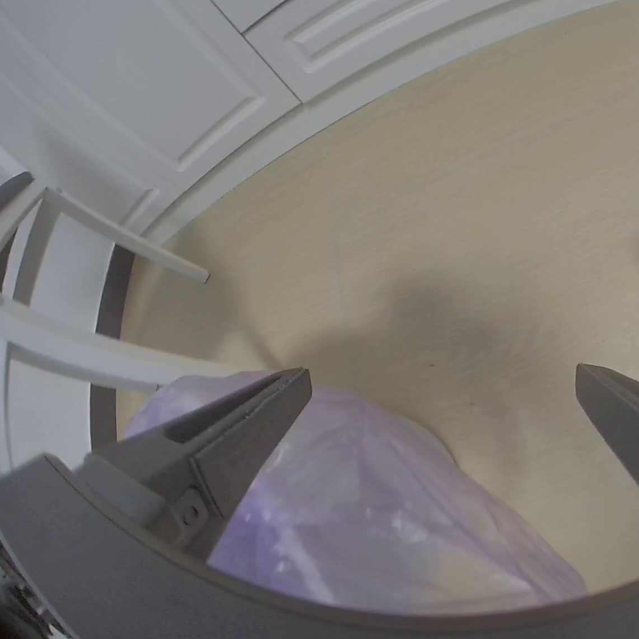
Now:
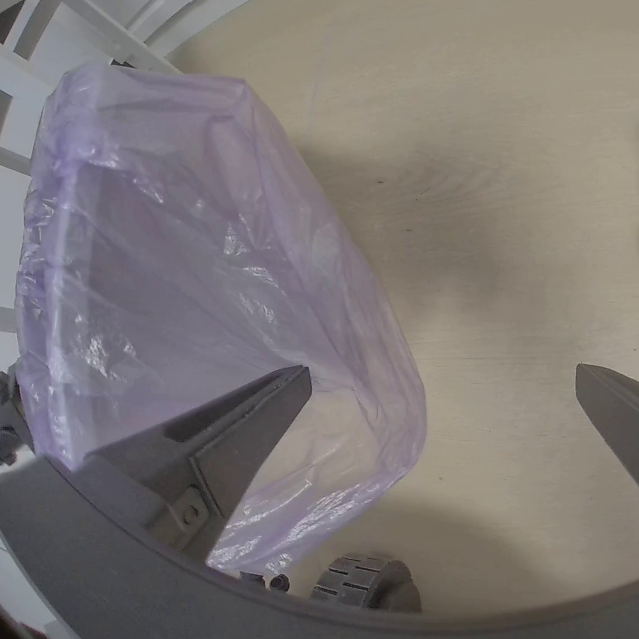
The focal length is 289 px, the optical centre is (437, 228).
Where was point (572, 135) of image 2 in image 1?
[585, 277]
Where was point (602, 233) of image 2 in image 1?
[636, 355]
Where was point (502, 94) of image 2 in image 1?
[513, 256]
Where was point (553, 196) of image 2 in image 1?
[586, 338]
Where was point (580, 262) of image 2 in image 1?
hidden
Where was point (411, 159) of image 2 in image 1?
[453, 338]
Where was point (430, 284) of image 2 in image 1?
[505, 444]
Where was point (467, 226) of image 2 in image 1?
[522, 387]
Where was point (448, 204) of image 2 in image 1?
[499, 372]
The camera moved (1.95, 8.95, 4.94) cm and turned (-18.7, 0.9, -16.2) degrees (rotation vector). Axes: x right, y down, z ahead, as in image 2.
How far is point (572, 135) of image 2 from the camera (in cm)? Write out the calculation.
In image 1: (585, 277)
Lens distortion: too large to triangulate
Depth ≈ 26.1 cm
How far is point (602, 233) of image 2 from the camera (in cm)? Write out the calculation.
In image 1: (636, 355)
Lens distortion: too large to triangulate
Depth ≈ 23.6 cm
